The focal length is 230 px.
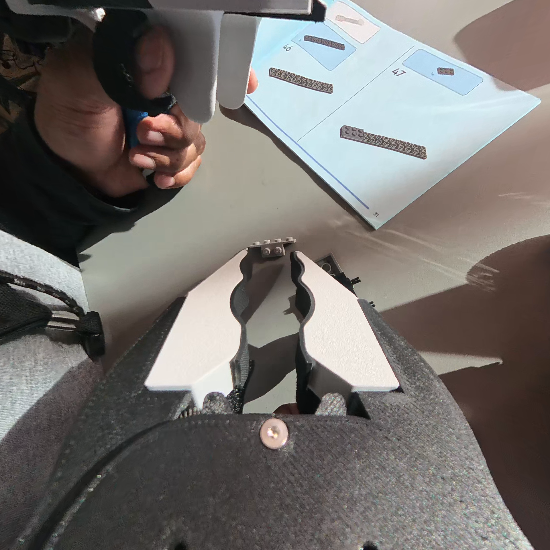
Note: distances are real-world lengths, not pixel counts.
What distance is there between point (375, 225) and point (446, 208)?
4.2cm

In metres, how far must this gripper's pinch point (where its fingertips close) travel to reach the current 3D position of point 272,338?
0.06

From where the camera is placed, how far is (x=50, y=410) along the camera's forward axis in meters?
0.14

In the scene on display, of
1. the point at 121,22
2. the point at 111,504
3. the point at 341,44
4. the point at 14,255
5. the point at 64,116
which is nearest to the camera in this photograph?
the point at 111,504

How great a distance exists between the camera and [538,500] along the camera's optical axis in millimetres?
100

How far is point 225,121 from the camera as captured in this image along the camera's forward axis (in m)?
0.21

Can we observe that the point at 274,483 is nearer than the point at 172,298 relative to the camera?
Yes

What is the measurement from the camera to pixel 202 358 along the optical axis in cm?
7.0

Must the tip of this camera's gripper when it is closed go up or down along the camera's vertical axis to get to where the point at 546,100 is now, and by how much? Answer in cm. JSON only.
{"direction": "up", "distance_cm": 9.3}

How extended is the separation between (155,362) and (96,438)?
20 millimetres

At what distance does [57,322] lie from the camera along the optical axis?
6.58 inches

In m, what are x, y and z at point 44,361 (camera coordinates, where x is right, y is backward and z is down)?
(-0.150, -0.150, 0.056)

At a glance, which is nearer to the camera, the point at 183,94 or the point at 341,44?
the point at 183,94

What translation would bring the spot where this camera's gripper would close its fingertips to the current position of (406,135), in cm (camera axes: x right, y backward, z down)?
(9.3, -0.8, -8.3)

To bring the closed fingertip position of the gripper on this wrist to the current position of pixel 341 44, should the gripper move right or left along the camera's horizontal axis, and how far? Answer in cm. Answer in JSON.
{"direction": "right", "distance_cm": 5.8}

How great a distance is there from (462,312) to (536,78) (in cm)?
16.1

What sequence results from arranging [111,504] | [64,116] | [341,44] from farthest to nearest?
[341,44], [64,116], [111,504]

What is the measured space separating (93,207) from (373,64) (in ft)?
0.83

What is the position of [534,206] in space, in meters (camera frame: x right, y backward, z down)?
(0.146, -0.130, -0.039)

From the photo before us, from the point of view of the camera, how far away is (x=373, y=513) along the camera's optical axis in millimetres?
40

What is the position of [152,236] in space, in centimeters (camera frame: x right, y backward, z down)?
(-10.6, -20.0, -3.3)

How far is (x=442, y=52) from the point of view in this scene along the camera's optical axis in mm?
171

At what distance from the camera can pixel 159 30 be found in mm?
103

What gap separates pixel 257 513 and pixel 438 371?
0.400ft

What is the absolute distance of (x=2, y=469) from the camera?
4.42 inches

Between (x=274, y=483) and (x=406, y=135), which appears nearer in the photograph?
(x=274, y=483)

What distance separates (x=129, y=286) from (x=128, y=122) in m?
0.12
